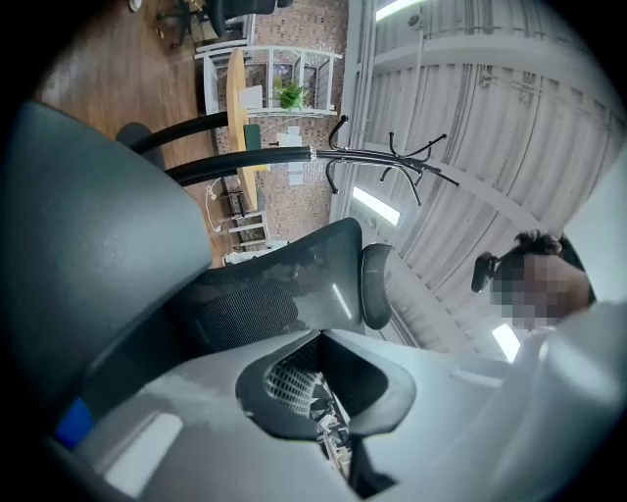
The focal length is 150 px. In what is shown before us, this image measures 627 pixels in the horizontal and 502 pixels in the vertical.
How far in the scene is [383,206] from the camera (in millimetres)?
1892

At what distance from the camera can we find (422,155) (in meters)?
1.50

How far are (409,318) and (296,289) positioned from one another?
2.91 m

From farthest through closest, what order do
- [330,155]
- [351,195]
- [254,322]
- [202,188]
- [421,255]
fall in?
[351,195], [421,255], [202,188], [330,155], [254,322]

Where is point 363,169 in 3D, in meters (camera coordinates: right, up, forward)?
(0.905, 1.676, 2.597)

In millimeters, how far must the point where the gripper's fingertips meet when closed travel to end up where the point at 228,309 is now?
266

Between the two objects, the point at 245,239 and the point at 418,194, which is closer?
the point at 418,194

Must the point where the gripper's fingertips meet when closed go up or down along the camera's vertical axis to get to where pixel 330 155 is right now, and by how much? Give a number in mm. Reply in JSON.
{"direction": "up", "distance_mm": 387}

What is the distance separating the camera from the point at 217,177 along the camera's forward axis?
808 mm

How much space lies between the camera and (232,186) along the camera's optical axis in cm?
240.0

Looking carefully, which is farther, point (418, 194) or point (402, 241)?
point (402, 241)

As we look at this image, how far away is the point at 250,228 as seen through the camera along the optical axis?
290.0 centimetres

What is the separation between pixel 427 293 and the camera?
195.2cm

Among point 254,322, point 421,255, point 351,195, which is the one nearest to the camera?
point 254,322

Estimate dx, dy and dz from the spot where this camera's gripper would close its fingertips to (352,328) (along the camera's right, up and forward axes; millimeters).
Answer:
(118, -221, 392)

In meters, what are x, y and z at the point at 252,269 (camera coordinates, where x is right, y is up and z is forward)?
(-0.137, -0.031, 0.292)

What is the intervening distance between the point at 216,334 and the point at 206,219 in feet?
6.28

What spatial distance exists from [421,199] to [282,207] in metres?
2.60

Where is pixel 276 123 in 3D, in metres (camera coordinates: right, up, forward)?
(-0.708, 2.269, 2.007)

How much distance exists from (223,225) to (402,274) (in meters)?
3.16

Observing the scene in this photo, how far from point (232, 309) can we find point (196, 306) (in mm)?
76

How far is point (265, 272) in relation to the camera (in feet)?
1.01

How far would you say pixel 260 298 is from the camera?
311 mm

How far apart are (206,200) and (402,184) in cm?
291.7

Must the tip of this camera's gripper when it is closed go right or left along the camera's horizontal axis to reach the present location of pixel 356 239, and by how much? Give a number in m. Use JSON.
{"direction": "right", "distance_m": 0.107}

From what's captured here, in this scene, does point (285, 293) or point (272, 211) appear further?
point (272, 211)

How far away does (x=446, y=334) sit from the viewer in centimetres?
153.1
